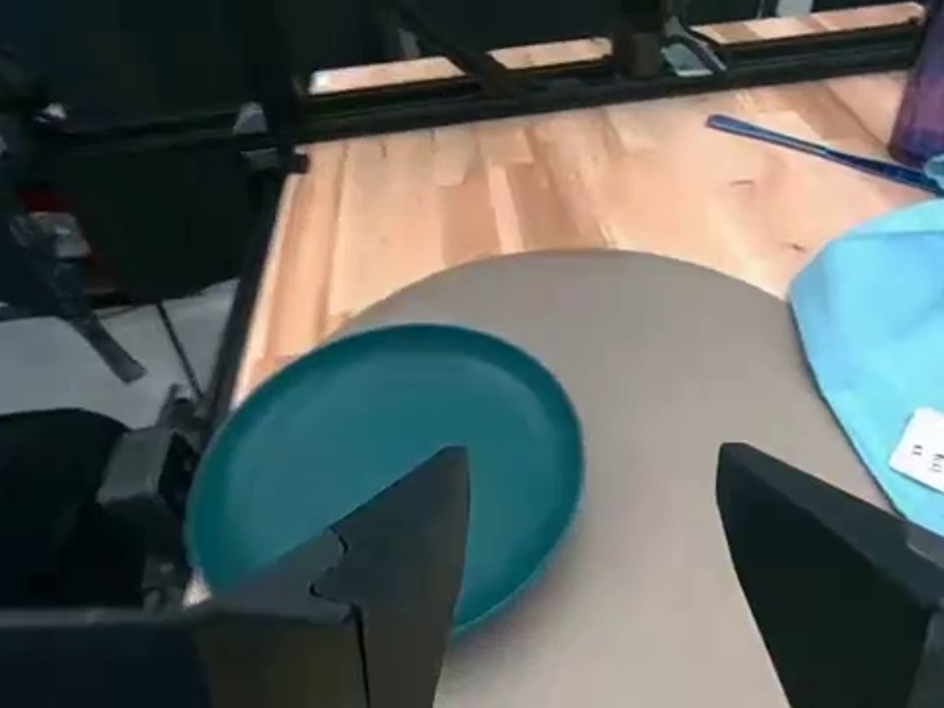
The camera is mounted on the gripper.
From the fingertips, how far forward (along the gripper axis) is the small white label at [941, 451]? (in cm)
That'd be 20.4 cm.

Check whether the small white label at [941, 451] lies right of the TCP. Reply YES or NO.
YES

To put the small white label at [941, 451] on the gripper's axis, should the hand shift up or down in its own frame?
You'd move down.

